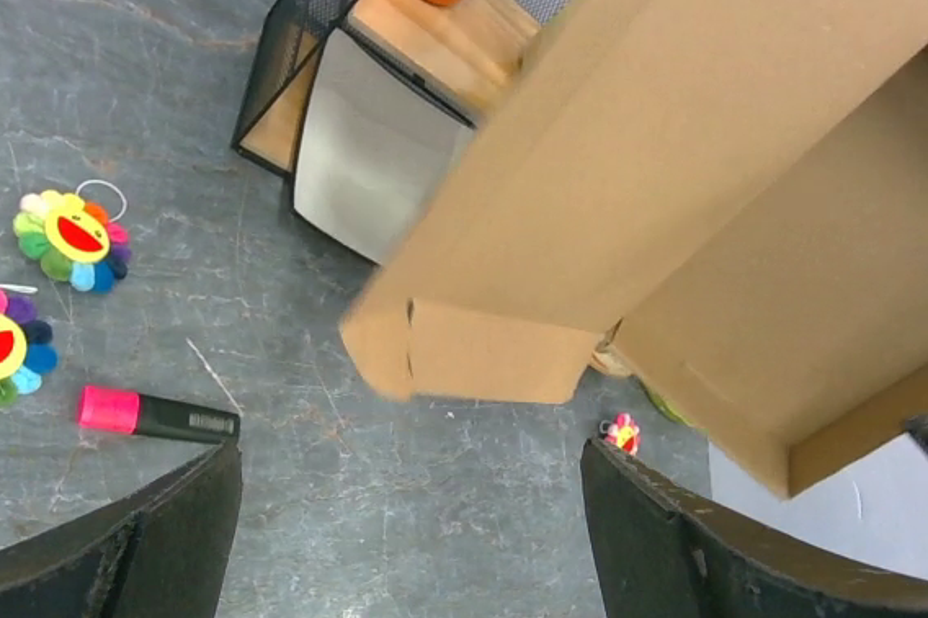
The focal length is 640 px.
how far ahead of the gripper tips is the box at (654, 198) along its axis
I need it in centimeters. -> About 22.7 centimeters along the axis.
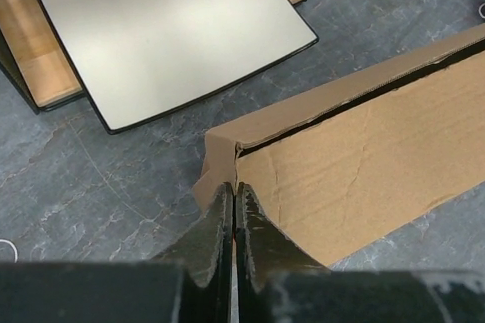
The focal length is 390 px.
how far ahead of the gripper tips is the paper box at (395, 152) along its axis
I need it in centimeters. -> About 3.0 centimeters along the axis.
